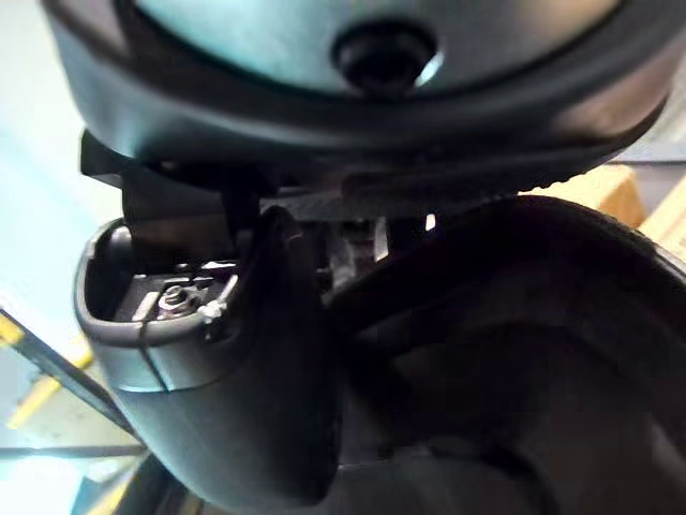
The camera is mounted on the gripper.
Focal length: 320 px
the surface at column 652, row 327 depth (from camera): 3.3 in
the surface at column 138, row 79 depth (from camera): 1.9 in
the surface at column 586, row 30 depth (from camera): 1.7 in
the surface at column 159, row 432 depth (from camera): 2.5 in
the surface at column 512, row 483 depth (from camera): 3.9 in
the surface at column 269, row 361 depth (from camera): 2.6 in
